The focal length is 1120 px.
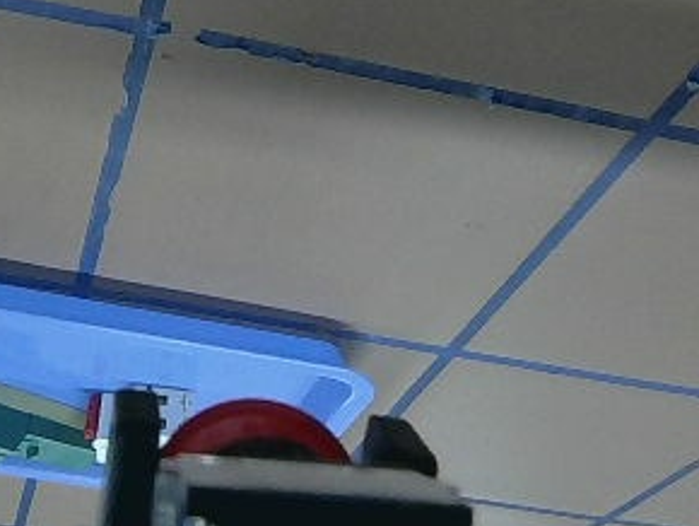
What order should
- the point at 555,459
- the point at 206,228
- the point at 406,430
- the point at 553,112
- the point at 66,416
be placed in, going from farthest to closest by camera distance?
1. the point at 555,459
2. the point at 66,416
3. the point at 206,228
4. the point at 553,112
5. the point at 406,430

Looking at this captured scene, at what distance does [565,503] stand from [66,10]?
0.653 m

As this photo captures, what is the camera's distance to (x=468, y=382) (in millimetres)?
772

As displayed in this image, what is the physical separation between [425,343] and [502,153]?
0.654 feet

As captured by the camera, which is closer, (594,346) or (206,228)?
(206,228)

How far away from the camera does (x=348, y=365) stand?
0.691m

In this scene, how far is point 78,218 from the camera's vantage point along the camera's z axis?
1.972 feet

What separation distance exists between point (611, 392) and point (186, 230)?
12.91 inches

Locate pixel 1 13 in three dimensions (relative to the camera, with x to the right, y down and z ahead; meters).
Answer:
(-0.149, -0.107, 0.465)

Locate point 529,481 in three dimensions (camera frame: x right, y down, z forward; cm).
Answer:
(13.9, 17.1, 92.1)

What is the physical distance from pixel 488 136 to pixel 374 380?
26.9 centimetres

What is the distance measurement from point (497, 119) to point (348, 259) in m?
0.143

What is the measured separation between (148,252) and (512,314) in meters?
0.223

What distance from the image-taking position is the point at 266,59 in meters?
0.495

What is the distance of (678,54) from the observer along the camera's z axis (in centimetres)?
49.8

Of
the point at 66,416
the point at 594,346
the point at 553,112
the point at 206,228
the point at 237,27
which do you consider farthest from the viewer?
the point at 66,416

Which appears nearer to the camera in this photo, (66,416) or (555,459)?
(66,416)

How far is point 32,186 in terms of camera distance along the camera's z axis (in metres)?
0.576

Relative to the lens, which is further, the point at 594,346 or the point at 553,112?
the point at 594,346

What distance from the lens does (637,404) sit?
79.9 centimetres

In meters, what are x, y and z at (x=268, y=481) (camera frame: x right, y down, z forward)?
(-0.011, 0.029, 0.149)

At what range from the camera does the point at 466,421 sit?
826mm

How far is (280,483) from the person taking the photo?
14.8cm
